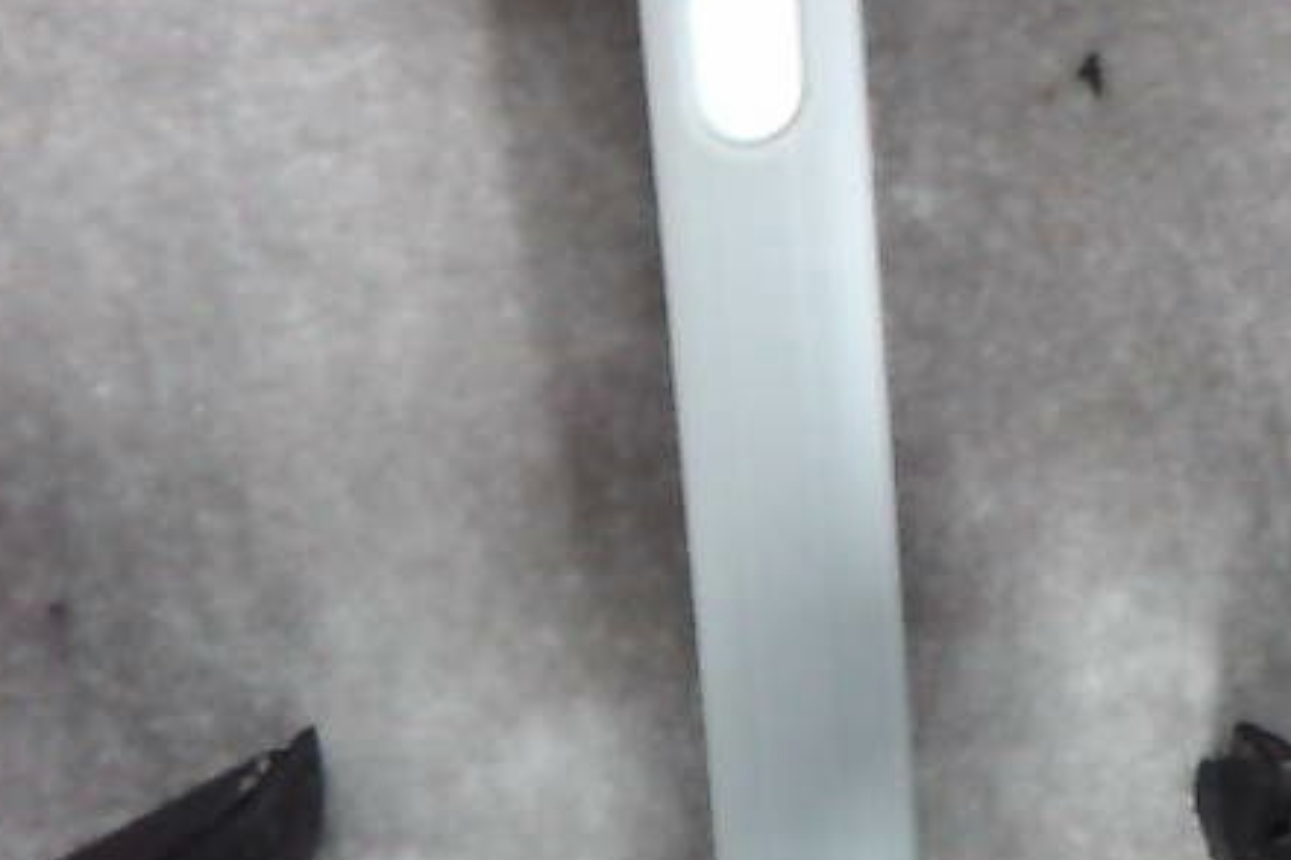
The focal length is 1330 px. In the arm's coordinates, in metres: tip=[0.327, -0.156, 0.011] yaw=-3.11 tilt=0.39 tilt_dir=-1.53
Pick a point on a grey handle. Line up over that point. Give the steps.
Grey handle: at (784, 535)
Going straight down, the gripper lands at: (775, 775)
Error right in the picture ≈ 0.002 m
Error up in the picture ≈ 0.023 m
Picture right, in the arm's axes = (cos(yaw), sin(yaw)) = (cos(-3.11), sin(-3.11)) = (-1.000, -0.032)
Picture up, in the arm's axes = (-sin(yaw), cos(yaw)) = (0.032, -1.000)
Move = error right × picture right + error up × picture up = 0.002 × (-1.000, -0.032) + 0.023 × (0.032, -1.000) = (-0.001, -0.023) m
Target = tip + move = (0.327, -0.156) + (-0.001, -0.023) = (0.326, -0.179) m
Distance to move = √((-0.001)² + (-0.023)²) = 0.023 m
Lined up already (within 0.02 m)? 0.023 ≥ 0.02, so no
